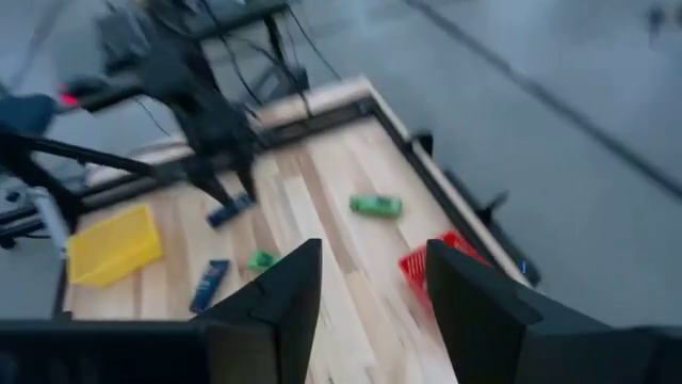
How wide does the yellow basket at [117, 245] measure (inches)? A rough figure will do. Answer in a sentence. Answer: The true width of the yellow basket at [117, 245] is 4 in.
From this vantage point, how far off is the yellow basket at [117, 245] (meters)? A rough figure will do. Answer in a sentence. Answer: Relative to the camera, the yellow basket at [117, 245] sits at a depth of 0.67 m.
